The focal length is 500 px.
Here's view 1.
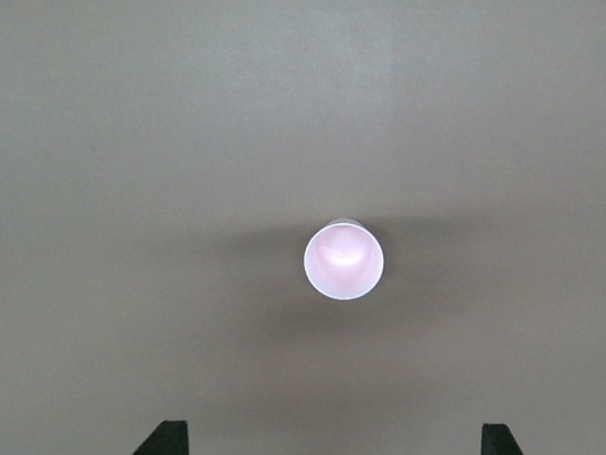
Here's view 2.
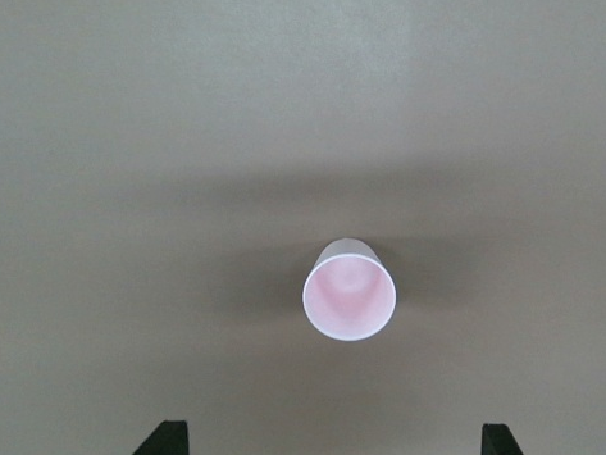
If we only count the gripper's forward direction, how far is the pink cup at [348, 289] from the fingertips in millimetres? 324 millimetres
